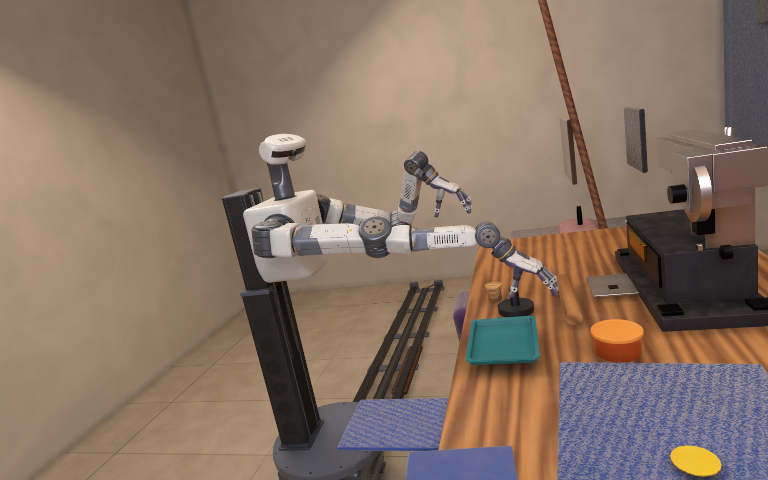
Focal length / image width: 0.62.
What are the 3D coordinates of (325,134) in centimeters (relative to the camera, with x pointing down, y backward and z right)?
(-89.9, -414.8, -49.9)

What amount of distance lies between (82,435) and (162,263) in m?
1.22

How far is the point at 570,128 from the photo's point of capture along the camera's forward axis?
9.143ft

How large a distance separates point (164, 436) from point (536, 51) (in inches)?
137.87

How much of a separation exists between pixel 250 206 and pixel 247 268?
0.22 meters

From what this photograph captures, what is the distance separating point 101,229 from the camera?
3058mm

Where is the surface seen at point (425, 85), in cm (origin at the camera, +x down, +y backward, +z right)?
(-122.0, -384.1, 32.8)

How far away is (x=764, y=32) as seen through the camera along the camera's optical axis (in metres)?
2.72

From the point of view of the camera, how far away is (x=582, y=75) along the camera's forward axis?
140.06 inches

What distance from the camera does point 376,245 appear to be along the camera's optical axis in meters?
1.40

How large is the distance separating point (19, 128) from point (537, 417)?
2961 mm

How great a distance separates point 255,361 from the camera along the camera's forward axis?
332.9cm

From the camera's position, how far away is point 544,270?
1.37 meters

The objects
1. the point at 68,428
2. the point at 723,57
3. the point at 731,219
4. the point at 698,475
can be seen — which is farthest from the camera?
the point at 723,57

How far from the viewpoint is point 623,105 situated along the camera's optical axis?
11.640 feet

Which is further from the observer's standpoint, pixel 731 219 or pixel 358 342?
pixel 358 342

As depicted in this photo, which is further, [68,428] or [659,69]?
[659,69]

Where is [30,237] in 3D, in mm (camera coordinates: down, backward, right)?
(-13, -2614, -1899)

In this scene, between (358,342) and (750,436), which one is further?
(358,342)

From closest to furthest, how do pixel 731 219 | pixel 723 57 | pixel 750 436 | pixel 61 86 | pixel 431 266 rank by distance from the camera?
pixel 750 436
pixel 731 219
pixel 61 86
pixel 723 57
pixel 431 266

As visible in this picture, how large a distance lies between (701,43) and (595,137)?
0.88m

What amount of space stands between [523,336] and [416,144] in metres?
2.90

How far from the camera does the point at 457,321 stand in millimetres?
2694
